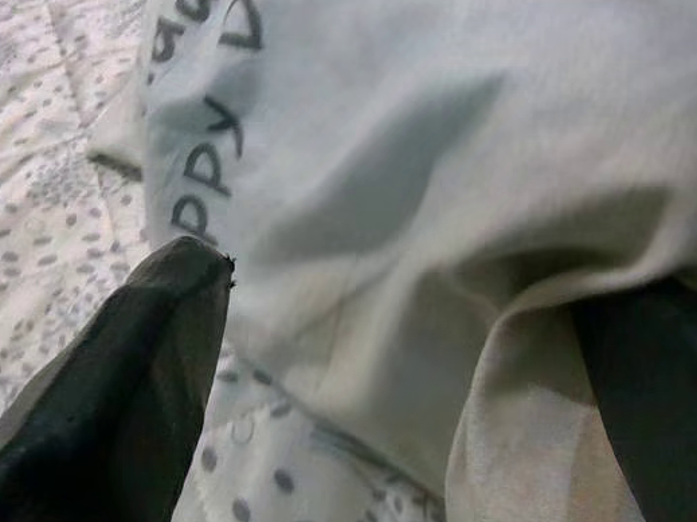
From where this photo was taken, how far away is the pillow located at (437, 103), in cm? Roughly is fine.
10 cm
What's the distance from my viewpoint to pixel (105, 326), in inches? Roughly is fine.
3 in
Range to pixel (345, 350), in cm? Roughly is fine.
15 cm
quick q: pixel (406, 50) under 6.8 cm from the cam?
nope
